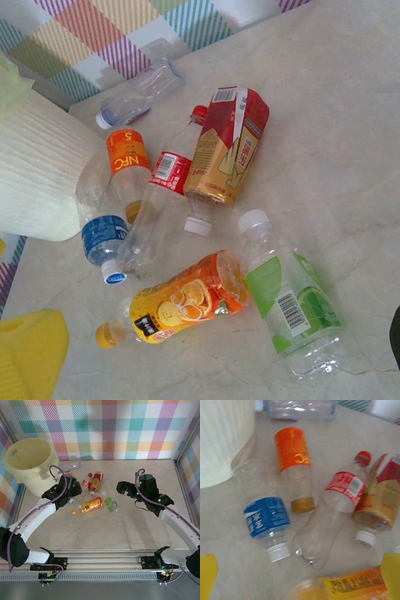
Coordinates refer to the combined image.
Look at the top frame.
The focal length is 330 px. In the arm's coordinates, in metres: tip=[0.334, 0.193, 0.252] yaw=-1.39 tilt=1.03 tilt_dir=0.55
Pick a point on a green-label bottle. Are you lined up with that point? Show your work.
Green-label bottle: at (294, 308)
Going straight down, the gripper lands at: (376, 350)
Error right in the picture: about -0.047 m
Error up in the picture: about 0.031 m
Picture right, in the arm's axes = (cos(yaw), sin(yaw)) = (cos(-1.39), sin(-1.39)) = (0.180, -0.984)
Picture up, in the arm's axes = (-sin(yaw), cos(yaw)) = (0.984, 0.180)
Move = error right * picture right + error up * picture up = -0.047 * (0.180, -0.984) + 0.031 * (0.984, 0.180) = (0.022, 0.052) m
Goal = tip + move = (0.334, 0.193) + (0.022, 0.052) = (0.356, 0.245) m
Length of the move = sqrt(0.022^2 + 0.052^2) = 0.056 m
Lined up (within 0.02 m)? 0.056 >= 0.02, so no
